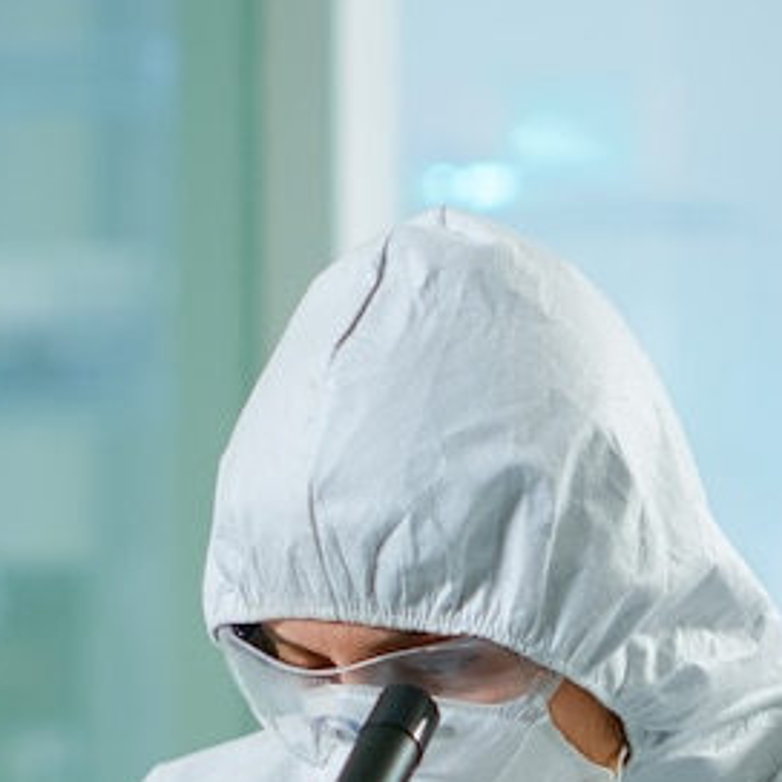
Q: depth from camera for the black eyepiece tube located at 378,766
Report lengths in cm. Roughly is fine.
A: 189
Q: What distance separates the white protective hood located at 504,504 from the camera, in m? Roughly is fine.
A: 1.97
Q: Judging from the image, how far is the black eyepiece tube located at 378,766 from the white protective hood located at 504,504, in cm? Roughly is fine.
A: 16
